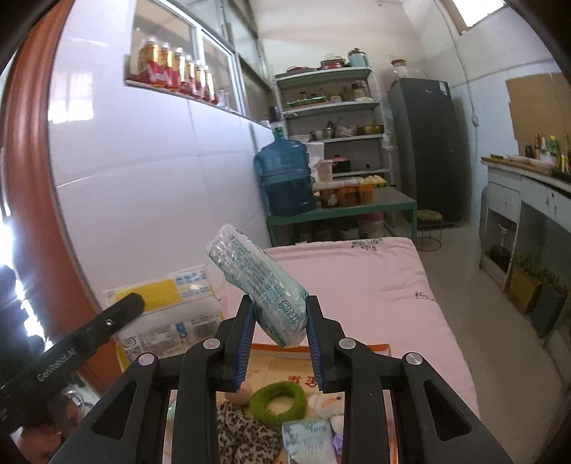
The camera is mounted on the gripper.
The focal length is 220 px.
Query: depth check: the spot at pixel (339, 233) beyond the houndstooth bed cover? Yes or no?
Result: I can't see the houndstooth bed cover here.
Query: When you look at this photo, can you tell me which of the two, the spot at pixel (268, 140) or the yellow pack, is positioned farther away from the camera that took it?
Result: The spot at pixel (268, 140)
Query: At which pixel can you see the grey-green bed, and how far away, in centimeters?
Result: I can't see the grey-green bed here.
